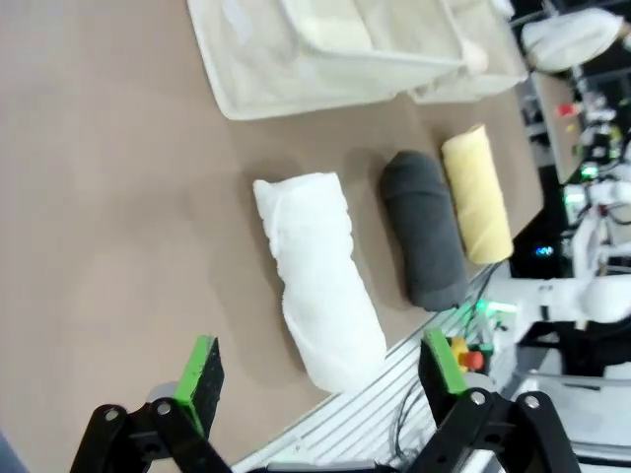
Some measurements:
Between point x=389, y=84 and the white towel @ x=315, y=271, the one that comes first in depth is the white towel @ x=315, y=271.
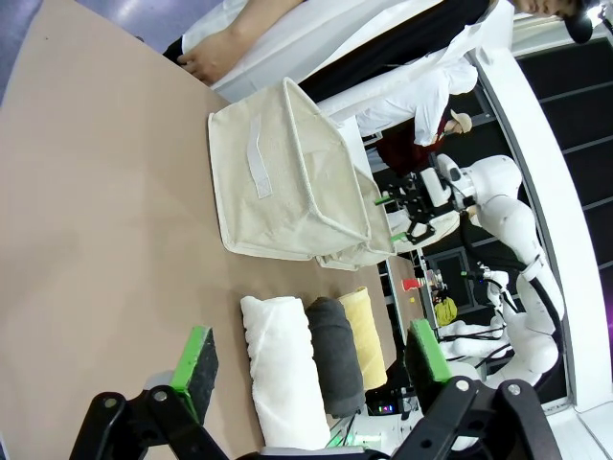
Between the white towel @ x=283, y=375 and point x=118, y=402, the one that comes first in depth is point x=118, y=402.
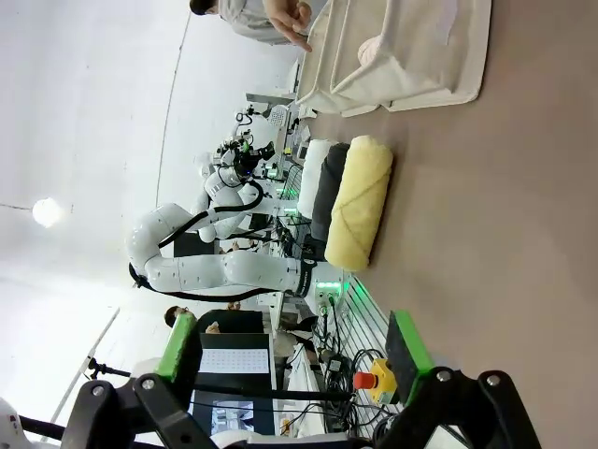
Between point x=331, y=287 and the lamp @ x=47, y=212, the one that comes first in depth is point x=331, y=287.
